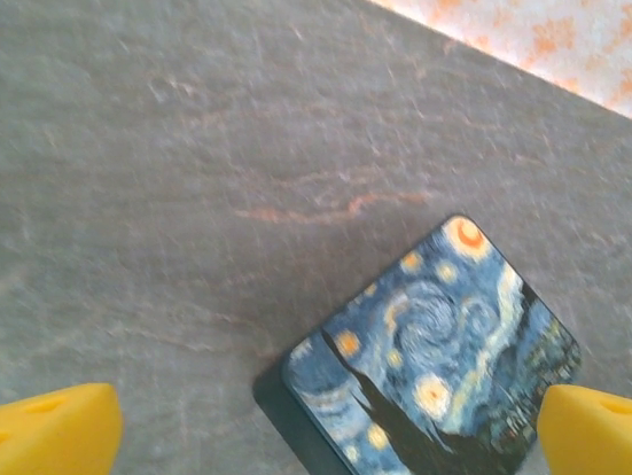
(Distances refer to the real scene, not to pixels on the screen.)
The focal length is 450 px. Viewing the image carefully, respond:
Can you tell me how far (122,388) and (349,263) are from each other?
176 mm

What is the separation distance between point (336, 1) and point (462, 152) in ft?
0.698

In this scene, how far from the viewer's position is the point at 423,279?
270mm

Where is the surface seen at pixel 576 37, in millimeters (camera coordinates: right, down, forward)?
(318, -245, 542)

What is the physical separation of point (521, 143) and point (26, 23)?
1.546 ft

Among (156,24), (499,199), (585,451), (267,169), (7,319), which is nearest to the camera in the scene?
(585,451)

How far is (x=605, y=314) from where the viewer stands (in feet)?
1.377

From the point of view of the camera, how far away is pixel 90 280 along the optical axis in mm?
278

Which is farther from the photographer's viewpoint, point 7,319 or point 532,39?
point 532,39

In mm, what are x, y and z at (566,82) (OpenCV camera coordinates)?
(328, -203, 581)

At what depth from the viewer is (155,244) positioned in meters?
0.301

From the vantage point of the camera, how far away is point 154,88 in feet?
1.164

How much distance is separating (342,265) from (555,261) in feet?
0.745

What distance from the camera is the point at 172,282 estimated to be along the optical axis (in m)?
0.294

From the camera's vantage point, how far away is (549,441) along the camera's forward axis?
90 millimetres

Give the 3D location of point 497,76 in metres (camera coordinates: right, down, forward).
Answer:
(0.216, -0.192, 0.532)

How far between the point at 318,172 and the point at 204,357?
17.4cm

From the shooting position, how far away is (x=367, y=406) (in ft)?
0.737

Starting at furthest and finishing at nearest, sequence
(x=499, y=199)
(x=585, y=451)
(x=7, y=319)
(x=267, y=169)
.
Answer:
(x=499, y=199) → (x=267, y=169) → (x=7, y=319) → (x=585, y=451)

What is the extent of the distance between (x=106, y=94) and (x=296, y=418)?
270 millimetres

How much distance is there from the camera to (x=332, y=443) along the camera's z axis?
0.696ft

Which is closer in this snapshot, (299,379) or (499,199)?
(299,379)

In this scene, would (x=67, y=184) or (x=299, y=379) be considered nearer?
(x=299, y=379)
